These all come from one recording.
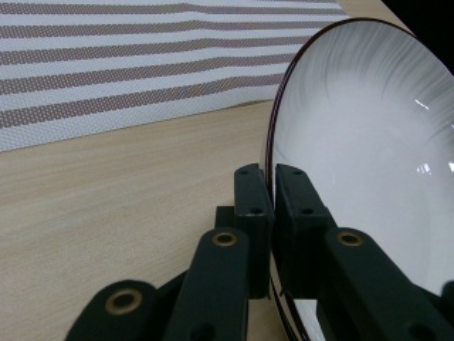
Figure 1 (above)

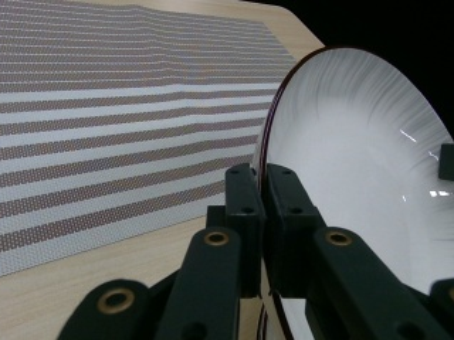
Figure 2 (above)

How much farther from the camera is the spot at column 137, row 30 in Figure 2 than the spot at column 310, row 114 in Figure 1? 202 millimeters
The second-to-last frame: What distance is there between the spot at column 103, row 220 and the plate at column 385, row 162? 168 millimeters
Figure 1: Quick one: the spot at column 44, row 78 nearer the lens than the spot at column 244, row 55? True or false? true
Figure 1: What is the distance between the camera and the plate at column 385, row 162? 188 millimeters
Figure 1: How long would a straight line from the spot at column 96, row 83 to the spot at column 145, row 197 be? 85 millimeters
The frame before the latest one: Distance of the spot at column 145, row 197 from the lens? 173 millimeters
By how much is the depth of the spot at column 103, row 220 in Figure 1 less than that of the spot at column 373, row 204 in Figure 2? 28 millimeters
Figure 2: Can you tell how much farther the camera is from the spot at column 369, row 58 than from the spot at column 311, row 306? 112 millimeters
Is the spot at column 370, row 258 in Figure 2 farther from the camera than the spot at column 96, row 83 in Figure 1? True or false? false
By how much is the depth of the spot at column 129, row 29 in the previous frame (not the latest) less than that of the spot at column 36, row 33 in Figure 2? 68 millimeters
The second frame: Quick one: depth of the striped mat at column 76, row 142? 247 millimeters
